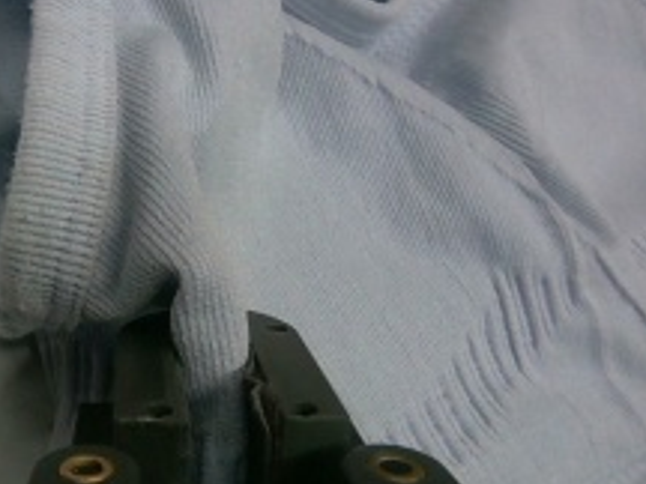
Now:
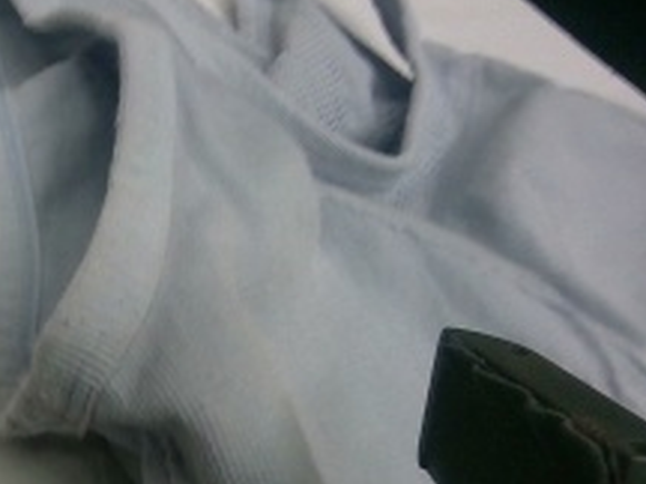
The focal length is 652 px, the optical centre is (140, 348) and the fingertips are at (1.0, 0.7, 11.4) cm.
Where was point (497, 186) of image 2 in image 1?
[488, 53]
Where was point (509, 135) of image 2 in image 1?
out of view
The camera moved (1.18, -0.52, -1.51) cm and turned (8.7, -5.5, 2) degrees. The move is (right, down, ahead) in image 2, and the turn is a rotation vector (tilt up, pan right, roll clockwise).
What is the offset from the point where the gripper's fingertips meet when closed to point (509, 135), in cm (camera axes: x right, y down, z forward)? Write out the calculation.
Match in image 1: out of view, so can't triangulate
Depth ≈ 23.6 cm
Right of the camera ≈ 13.5 cm
Down from the camera ≈ -7.8 cm
Offset = (right, down, depth) − fingertips = (13.5, -7.8, 23.6) − (1.0, 0.7, 11.4) = (12.5, -8.5, 12.2) cm
Would the fingertips close on that exact spot? no
